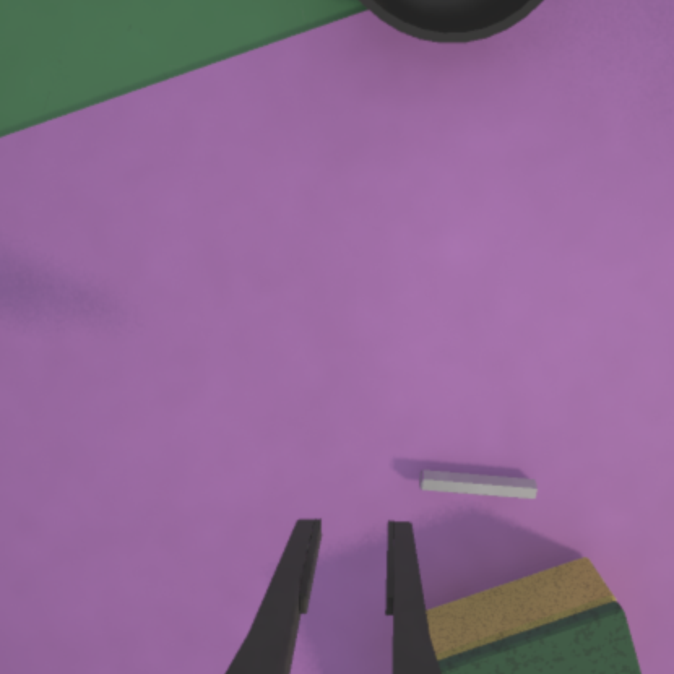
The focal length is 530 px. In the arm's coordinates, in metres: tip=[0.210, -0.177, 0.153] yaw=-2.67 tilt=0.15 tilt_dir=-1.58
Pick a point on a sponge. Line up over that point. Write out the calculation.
Sponge: at (538, 642)
Spot straight below the gripper: (355, 439)
Offset right in the picture ≈ 0.069 m
Offset up in the picture ≈ -0.067 m
Picture right, in the arm's axes = (cos(yaw), sin(yaw)) = (cos(-2.67), sin(-2.67)) = (-0.891, -0.454)
Picture up, in the arm's axes = (-sin(yaw), cos(yaw)) = (0.454, -0.891)
Move = offset right × picture right + offset up × picture up = 0.069 × (-0.891, -0.454) + (-0.067) × (0.454, -0.891) = (-0.092, 0.028) m
Goal = tip + move = (0.210, -0.177) + (-0.092, 0.028) = (0.118, -0.149) m
Length of the move = √((-0.092)² + 0.028²) = 0.096 m
Already lined up (within 0.02 m)? 0.096 ≥ 0.02, so no
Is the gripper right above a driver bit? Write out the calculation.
Driver bit: at (478, 484)
Spot straight below the gripper: (355, 439)
Offset right in the picture ≈ 0.050 m
Offset up in the picture ≈ -0.016 m
Picture right, in the arm's axes = (cos(yaw), sin(yaw)) = (cos(-2.67), sin(-2.67)) = (-0.891, -0.454)
Picture up, in the arm's axes = (-sin(yaw), cos(yaw)) = (0.454, -0.891)
Move = offset right × picture right + offset up × picture up = 0.050 × (-0.891, -0.454) + (-0.016) × (0.454, -0.891) = (-0.052, -0.008) m
Goal = tip + move = (0.210, -0.177) + (-0.052, -0.008) = (0.158, -0.185) m
Length of the move = √((-0.052)² + (-0.008)²) = 0.053 m
Lined up (within 0.02 m)? 0.053 ≥ 0.02, so no
